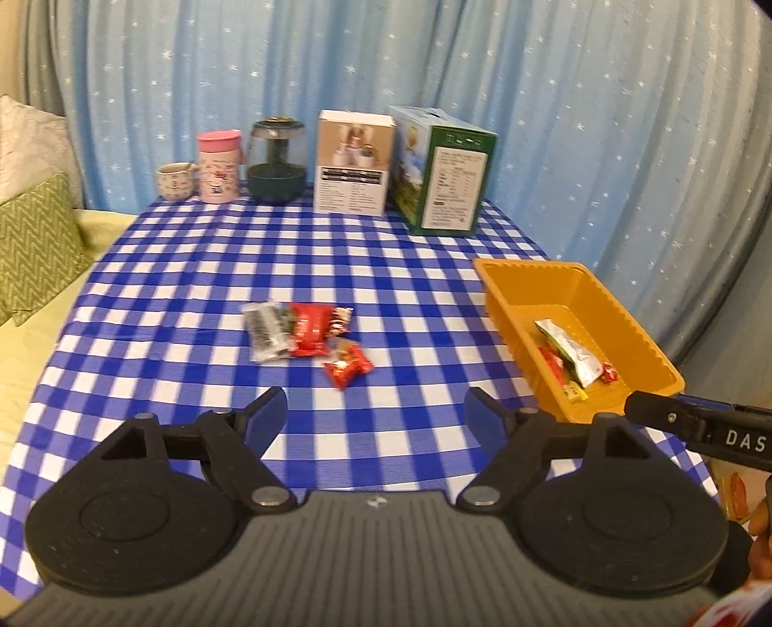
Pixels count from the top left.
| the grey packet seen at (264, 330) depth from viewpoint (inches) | 15.1 |
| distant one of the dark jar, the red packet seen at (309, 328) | dark jar |
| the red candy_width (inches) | 1.9 |
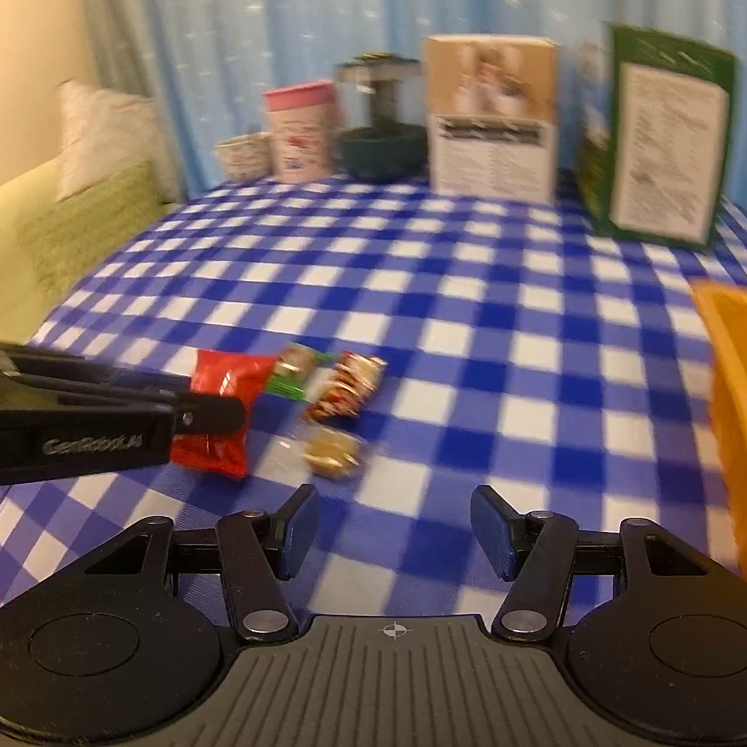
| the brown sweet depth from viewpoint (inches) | 8.2 |
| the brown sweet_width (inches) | 1.1 |
